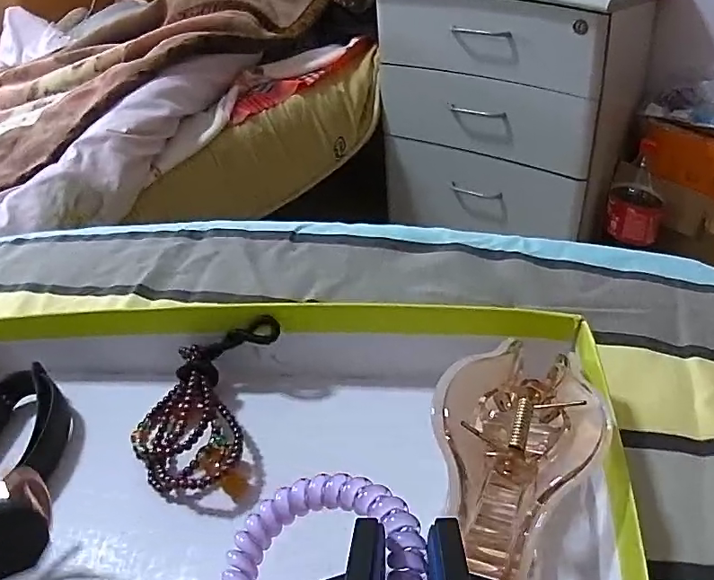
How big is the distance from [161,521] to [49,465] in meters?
0.06

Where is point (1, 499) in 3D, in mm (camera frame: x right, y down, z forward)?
(-87, 45, 106)

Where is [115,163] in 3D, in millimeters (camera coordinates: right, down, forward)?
(-295, -165, 627)

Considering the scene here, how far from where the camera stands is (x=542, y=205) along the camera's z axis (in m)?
0.89

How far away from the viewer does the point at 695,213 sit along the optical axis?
0.88m

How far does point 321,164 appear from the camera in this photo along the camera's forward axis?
933mm

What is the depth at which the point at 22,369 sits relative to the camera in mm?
225

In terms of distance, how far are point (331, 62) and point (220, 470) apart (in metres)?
0.90

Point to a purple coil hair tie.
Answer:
(315, 550)

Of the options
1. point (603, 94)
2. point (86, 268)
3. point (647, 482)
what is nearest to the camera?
point (647, 482)

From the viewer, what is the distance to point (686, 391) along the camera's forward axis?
188 millimetres

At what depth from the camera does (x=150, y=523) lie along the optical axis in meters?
0.16

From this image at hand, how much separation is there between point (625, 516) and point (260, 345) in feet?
0.44

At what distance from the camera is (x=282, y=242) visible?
0.947ft

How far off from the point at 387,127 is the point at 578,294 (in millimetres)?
809

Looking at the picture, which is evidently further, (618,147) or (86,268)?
(618,147)

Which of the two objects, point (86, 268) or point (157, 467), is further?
point (86, 268)

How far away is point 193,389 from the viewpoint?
0.20 meters
